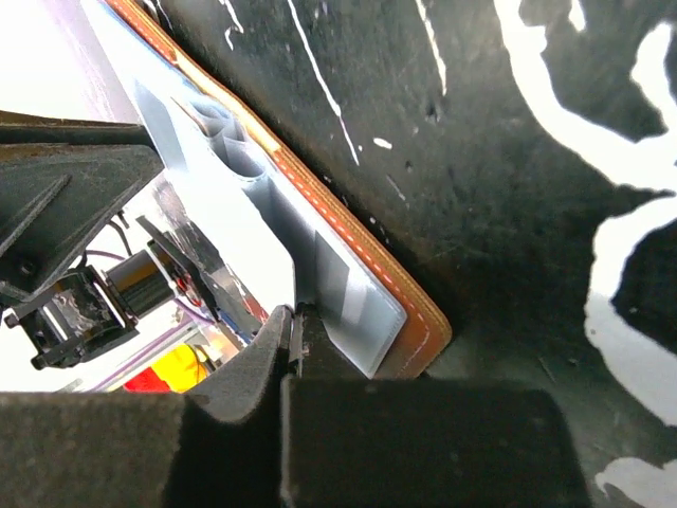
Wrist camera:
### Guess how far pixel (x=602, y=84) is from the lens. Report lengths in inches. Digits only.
1.8

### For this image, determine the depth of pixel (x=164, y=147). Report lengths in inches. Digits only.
6.6

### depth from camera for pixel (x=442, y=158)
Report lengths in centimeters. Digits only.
7.1

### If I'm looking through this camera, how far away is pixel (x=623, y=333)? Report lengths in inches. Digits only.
2.4

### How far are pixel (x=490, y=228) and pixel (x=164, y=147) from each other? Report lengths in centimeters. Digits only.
13.5

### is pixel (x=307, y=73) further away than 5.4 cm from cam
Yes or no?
yes

